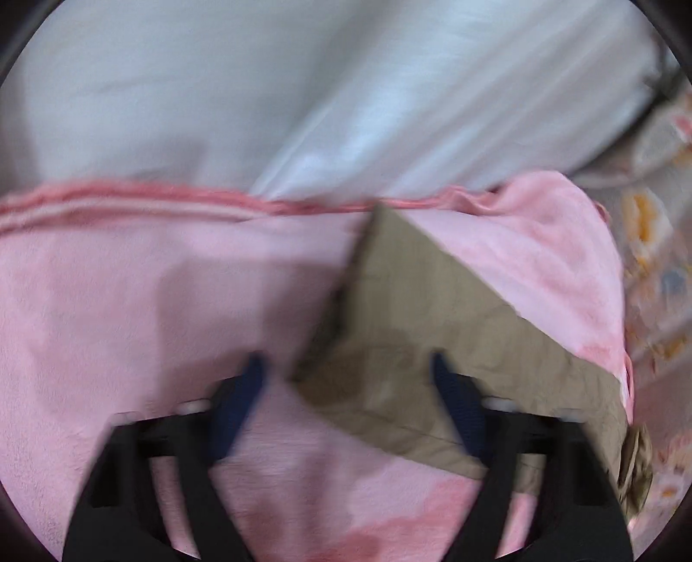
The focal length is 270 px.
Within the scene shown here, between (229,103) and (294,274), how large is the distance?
0.081 metres

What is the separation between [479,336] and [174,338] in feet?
0.518

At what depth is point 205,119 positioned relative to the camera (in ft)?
0.261

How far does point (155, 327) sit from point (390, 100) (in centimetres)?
15.0

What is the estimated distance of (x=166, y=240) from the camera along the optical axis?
0.330 feet

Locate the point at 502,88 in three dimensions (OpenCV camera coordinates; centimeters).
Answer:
(10.7, -13.2, 12.2)

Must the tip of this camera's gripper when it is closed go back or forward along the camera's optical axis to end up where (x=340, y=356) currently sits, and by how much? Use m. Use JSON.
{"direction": "back", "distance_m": 0.022}

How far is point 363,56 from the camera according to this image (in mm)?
82

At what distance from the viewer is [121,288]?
81 millimetres

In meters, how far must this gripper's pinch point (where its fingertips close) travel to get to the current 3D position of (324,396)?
0.034

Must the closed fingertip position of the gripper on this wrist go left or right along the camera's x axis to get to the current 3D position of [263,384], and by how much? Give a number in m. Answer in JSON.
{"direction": "left", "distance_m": 0.030}

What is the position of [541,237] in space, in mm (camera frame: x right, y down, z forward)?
(209, -47, 225)

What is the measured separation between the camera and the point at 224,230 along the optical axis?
11.6 cm

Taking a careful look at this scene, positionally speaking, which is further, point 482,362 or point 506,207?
point 506,207

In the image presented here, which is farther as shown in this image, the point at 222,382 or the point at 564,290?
the point at 564,290

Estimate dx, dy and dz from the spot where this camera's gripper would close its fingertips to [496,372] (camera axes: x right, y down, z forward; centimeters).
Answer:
(9.6, 2.3, 1.2)

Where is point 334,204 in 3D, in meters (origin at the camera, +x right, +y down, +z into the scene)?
(-0.007, -0.048, 0.160)

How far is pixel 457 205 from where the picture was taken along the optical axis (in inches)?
8.03

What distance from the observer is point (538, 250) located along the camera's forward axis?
210 millimetres

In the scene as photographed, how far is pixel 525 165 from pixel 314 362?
0.303 meters

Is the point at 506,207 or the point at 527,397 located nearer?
the point at 527,397

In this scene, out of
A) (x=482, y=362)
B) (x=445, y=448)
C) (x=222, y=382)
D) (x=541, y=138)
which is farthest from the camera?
(x=541, y=138)

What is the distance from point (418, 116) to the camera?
12.9cm

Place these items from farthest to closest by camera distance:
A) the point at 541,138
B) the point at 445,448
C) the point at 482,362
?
the point at 541,138 > the point at 482,362 > the point at 445,448

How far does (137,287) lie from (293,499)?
0.105 metres

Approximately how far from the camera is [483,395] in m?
0.073

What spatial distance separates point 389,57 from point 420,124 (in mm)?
55
